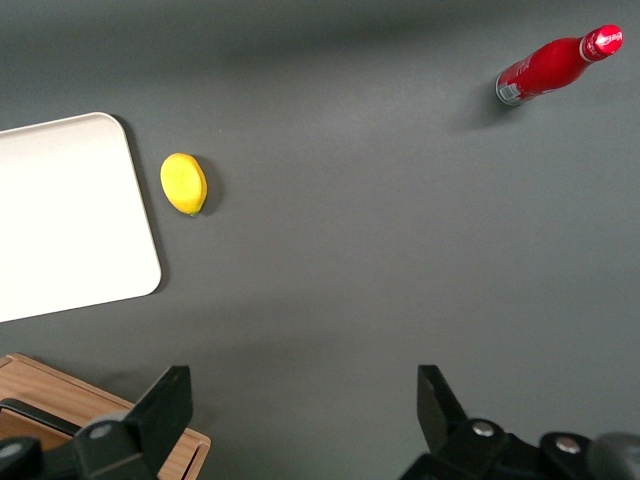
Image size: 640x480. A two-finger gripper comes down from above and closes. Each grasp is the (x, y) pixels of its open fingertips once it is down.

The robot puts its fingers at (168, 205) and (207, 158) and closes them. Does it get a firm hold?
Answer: Yes

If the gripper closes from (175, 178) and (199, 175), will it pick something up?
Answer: No

